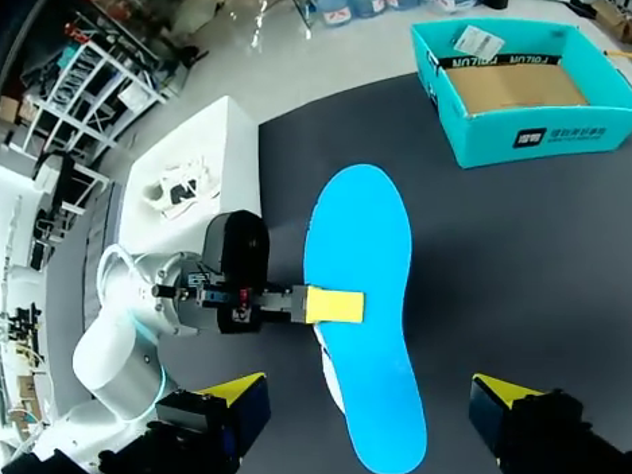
(1) Is the spot at pixel x=314, y=265 or is the spot at pixel x=271, y=251 the farther one from the camera?
Solution: The spot at pixel x=271, y=251.
(2) Is the spot at pixel x=497, y=58 or is the spot at pixel x=368, y=327 the farther one from the camera?
Solution: The spot at pixel x=497, y=58.
(3) Is the spot at pixel x=601, y=163 or is the insole seen at x=365, y=283 the farther one from the camera?
Solution: The spot at pixel x=601, y=163.
(4) Is the spot at pixel x=495, y=404 or is the spot at pixel x=155, y=319 the farther one from the camera?
Solution: The spot at pixel x=155, y=319.
(5) how far is the spot at pixel x=495, y=404 from the insole seen at x=365, y=283 in real life
I need it in centimetres. Roughly is fine. Spell it out.
Solution: Fourteen centimetres.
(6) In three-dimensional space, how far apart are the spot at pixel x=271, y=251 and the spot at pixel x=155, y=319? I need it in centimetres. Roughly is fine. Spell it out.
Solution: Thirty-two centimetres.
